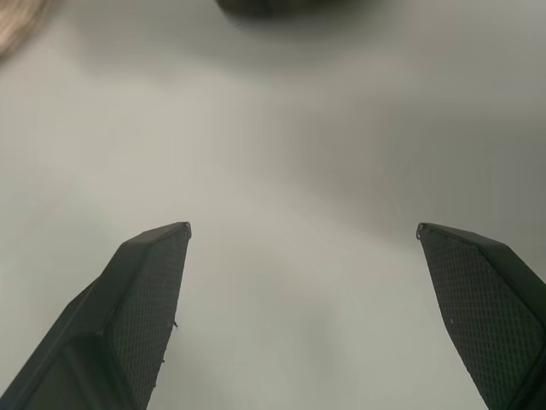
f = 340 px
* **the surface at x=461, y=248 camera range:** 8.0cm.
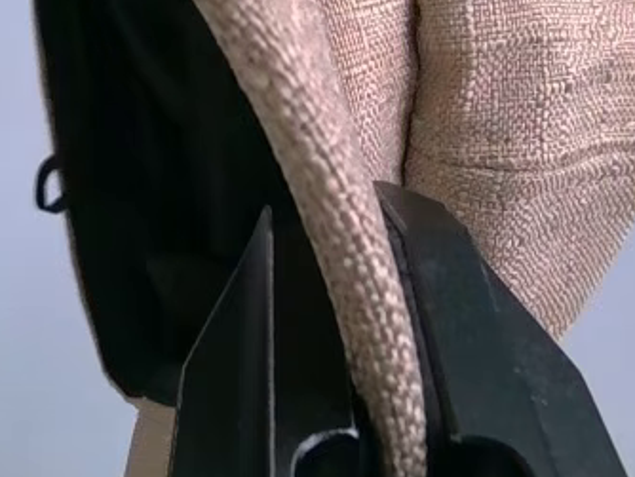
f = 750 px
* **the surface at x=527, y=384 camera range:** 6.5cm.
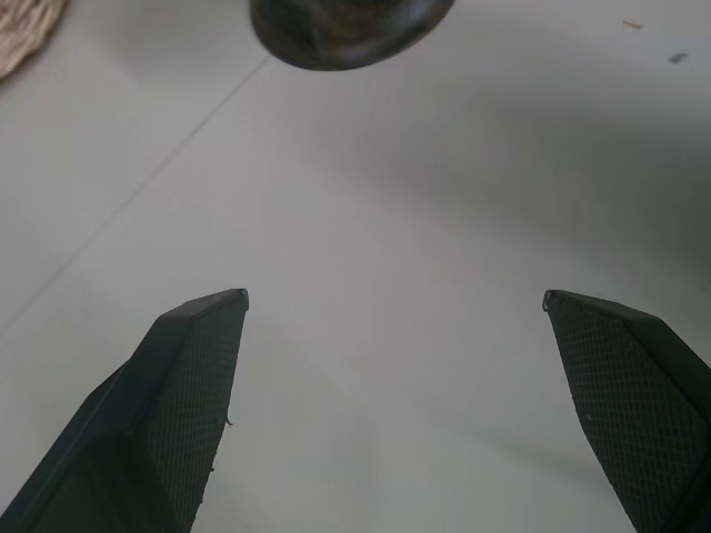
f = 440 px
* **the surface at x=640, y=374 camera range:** 7.0cm.
